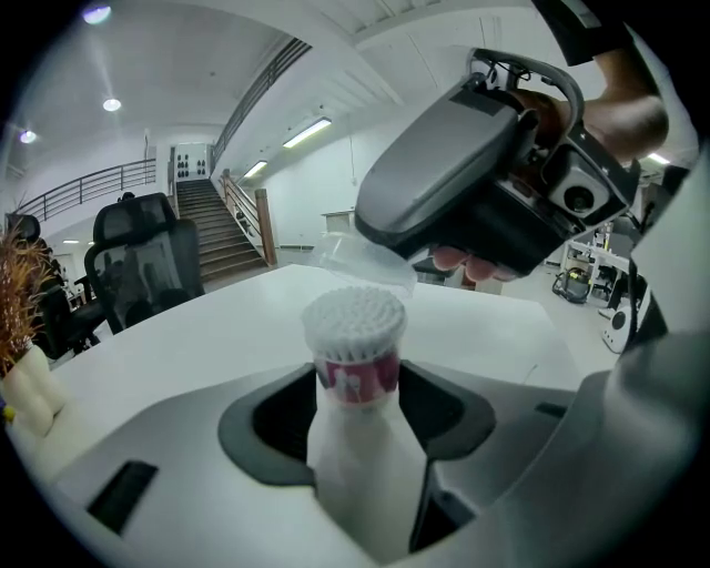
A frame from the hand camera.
depth of pixel x=291, y=180
Use feet. No need to be exact. 11 feet
depth of pixel x=294, y=285
Use feet. No need to be exact. 1 foot
depth of pixel x=306, y=215
Use feet. No need to be exact. 11 feet
depth of pixel x=257, y=270
Use feet. No need to be exact. 8 feet
depth of pixel x=225, y=257
Use feet. No need to be exact. 7 feet
